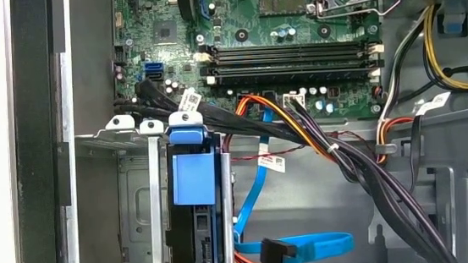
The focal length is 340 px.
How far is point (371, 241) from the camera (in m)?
0.27
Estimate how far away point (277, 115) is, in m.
0.27
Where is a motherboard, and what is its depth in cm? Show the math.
Location: (228, 29)
Edge pixels: (115, 39), (379, 39)
Apparent span = 379 - 115 = 264 px
Physical span ≈ 24.5 cm
Depth = focal length · physical span / apparent span = 340 · 24.5 / 264 = 31.6 cm
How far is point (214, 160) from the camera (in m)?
0.18
